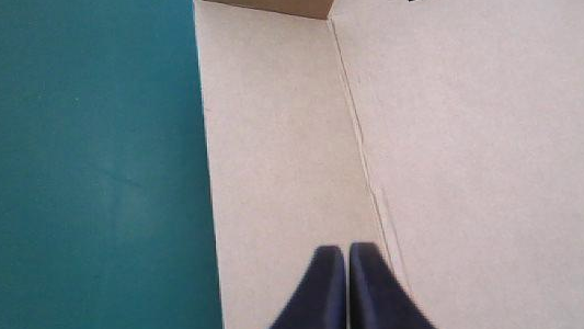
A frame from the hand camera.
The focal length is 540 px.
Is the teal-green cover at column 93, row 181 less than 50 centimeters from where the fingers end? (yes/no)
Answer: yes
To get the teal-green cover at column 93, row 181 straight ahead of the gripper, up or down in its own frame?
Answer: down
